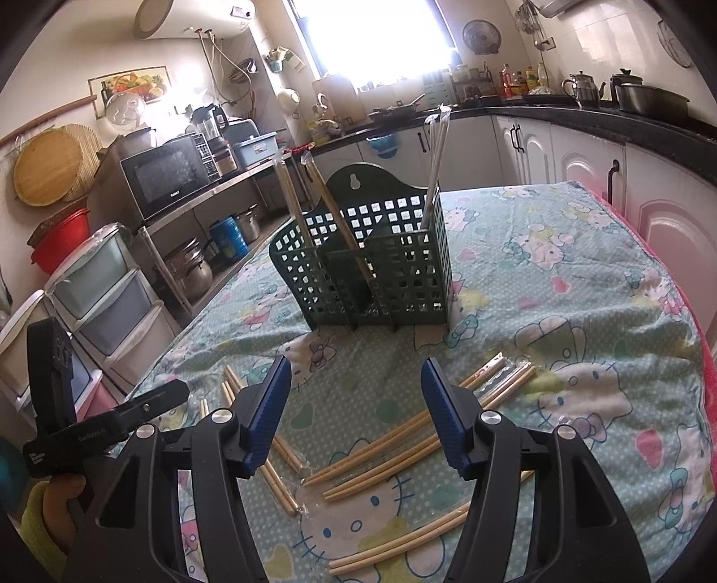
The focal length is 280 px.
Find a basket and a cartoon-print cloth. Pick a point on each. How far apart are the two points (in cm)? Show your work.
Basket: at (409, 262), depth ≈ 23.8 cm
Cartoon-print cloth: at (554, 282), depth ≈ 25.4 cm
Difference in the image plane ≈ 17.8 cm
Depth difference = 25.4 − 23.8 = 1.6 cm
Total distance = √(difference in the image plane² + depth difference²) = √(17.8² + 1.6²) = 17.9 cm
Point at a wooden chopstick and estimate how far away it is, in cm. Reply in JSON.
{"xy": [282, 494], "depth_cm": 16.9}
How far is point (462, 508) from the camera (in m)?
0.124
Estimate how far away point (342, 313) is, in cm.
31.2
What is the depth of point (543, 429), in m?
0.146
